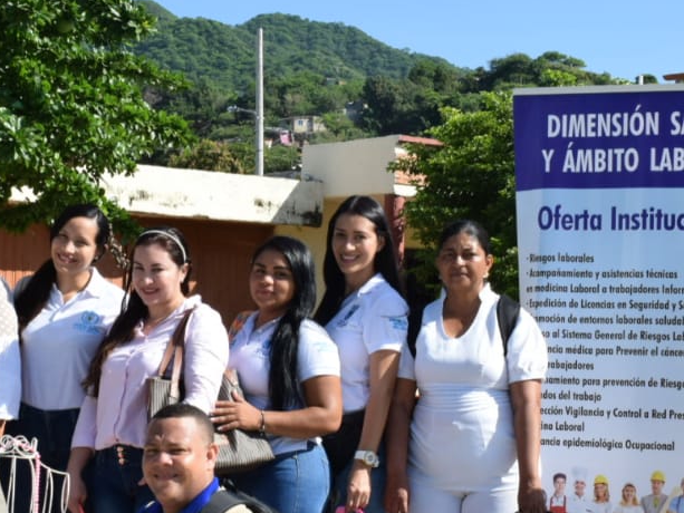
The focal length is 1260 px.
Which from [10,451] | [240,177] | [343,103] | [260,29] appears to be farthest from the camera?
[343,103]

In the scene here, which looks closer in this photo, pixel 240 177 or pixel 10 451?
pixel 10 451

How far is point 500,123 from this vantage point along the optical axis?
57.2 feet

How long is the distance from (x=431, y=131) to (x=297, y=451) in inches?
603

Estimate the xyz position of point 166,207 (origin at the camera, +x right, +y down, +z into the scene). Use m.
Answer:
(-2.71, -0.75, 19.41)

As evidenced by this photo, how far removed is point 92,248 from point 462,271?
1328 mm

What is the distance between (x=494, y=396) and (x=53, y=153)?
14.4ft

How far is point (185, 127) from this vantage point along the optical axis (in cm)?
925

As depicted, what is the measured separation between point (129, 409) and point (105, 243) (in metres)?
0.74

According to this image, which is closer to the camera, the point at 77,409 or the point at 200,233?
the point at 77,409

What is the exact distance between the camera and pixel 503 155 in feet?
56.4

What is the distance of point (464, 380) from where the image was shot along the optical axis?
4395 millimetres

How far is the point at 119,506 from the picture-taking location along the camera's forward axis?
4.25 m

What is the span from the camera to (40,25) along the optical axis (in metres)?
7.84

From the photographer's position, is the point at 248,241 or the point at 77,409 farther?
the point at 248,241

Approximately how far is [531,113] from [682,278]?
83 cm

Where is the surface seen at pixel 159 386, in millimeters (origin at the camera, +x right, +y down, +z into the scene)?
(-598, 426, 4084)

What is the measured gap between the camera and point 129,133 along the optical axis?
8777 millimetres

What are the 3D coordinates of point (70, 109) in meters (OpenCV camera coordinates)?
(-1.76, -0.96, 8.11)

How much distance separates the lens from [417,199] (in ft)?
59.5

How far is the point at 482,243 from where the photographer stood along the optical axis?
452 centimetres

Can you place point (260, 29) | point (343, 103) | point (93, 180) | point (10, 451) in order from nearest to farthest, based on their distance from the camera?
1. point (10, 451)
2. point (93, 180)
3. point (260, 29)
4. point (343, 103)

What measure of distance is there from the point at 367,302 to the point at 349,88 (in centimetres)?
6695
